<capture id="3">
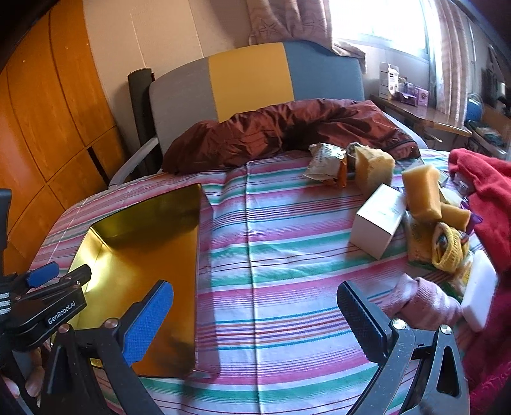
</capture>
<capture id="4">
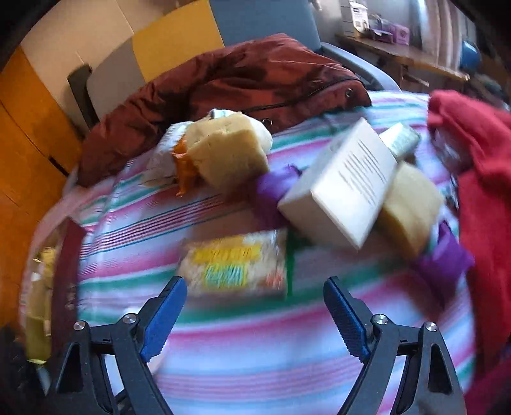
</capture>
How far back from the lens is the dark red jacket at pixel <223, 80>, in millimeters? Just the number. 227
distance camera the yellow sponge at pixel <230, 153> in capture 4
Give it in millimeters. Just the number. 153
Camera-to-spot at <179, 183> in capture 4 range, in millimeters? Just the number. 197
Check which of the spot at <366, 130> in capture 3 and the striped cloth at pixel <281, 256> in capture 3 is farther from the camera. spot at <366, 130> in capture 3
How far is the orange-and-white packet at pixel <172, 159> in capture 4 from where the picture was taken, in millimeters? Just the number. 189
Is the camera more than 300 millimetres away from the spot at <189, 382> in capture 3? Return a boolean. False
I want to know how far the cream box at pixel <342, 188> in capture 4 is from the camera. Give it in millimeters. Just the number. 108
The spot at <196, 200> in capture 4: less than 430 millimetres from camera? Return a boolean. True
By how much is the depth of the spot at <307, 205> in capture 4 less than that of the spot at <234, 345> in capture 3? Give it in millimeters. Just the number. 56
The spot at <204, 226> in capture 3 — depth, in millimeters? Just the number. 255
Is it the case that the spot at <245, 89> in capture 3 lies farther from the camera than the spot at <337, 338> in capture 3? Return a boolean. True
